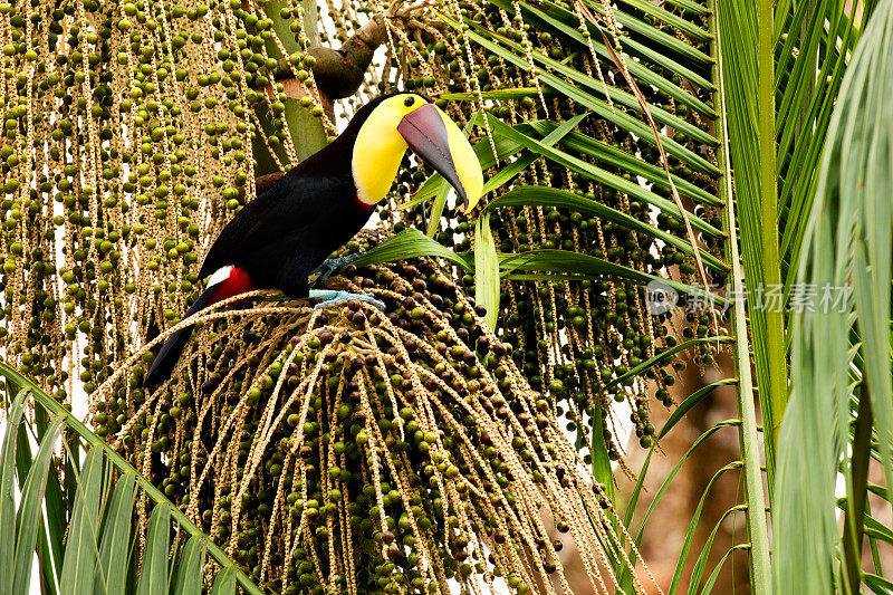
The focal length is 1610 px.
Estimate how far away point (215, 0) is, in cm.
165.4
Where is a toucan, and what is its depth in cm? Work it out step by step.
Location: (327, 207)
Endpoints: (143, 381), (444, 116)
Size in the image = √((444 - 143)² + (381 - 116)²) = 401 px
Physical size ≈ 43.4 cm
Distance from the camera = focal length · physical size / size in the image = 1610 · 43.4 / 401 = 174.2 cm
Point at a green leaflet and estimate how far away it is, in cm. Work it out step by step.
Location: (486, 270)
Endpoints: (482, 213), (490, 327)
Size in the image = √((490 - 482)² + (327 - 213)²) = 114 px
Physical size ≈ 11.7 cm
Distance from the camera = focal length · physical size / size in the image = 1610 · 11.7 / 114 = 165.2 cm
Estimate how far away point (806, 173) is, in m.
1.604
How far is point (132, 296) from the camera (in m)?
1.589
